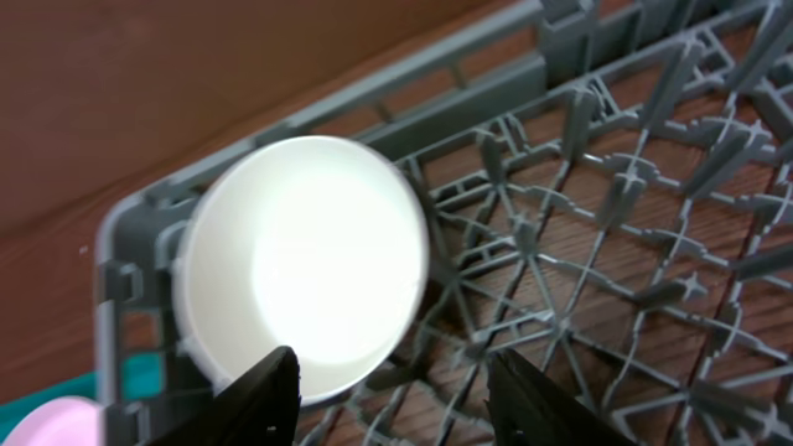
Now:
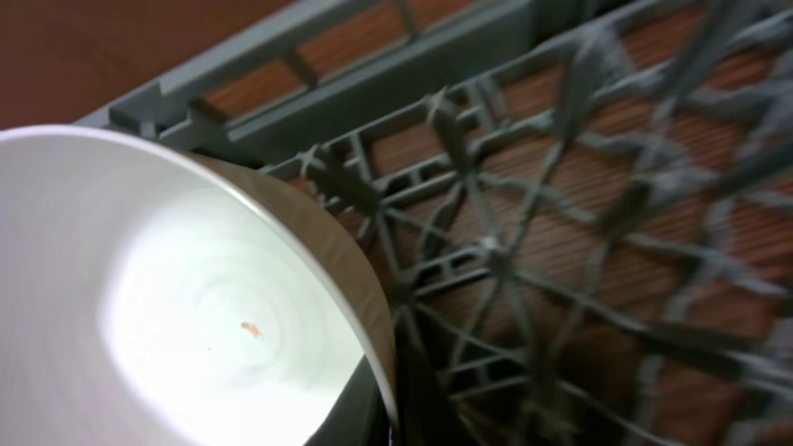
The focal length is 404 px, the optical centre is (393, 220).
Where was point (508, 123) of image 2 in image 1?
[528, 148]
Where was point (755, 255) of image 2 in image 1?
[712, 239]
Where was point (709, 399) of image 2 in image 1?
[684, 344]
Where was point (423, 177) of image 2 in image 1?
[465, 188]
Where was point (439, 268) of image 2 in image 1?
[480, 254]
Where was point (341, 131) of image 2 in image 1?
[401, 155]
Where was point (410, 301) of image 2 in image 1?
[458, 278]
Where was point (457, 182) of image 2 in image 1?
[492, 192]
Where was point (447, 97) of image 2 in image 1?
[489, 127]
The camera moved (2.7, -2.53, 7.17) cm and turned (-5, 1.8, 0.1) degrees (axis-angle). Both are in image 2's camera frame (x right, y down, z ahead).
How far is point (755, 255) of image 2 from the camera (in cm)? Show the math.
In image 1: (712, 239)
Lens distortion: small
With the camera's turn undone = (712, 239) rotated by (5, -1.8, -0.1) degrees = (692, 203)
Parallax in x = 692 - 755 = -63 px
Pixels from centre = 692 - 393 = 299 px
Depth = (focal length · move right - pixels from centre · move ahead) / parallax = (404 · 2.7 - 299 · 7.17) / (-63) = (1090.8 - 2143.83) / (-63) = -1053.03 / (-63) = 16.7 cm
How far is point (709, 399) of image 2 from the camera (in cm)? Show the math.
In image 1: (684, 344)
Lens distortion: small
With the camera's turn undone = (684, 344) rotated by (5, -1.8, -0.1) degrees = (659, 304)
Parallax in y = 304 - 399 = -95 px
Pixels from centre = 304 - 220 = 84 px
Depth = (focal length · move down - pixels from centre · move ahead) / parallax = (404 · (-2.53) - 84 · 7.17) / (-95) = (-1022.12 - 602.28) / (-95) = -1624.4 / (-95) = 17.1 cm
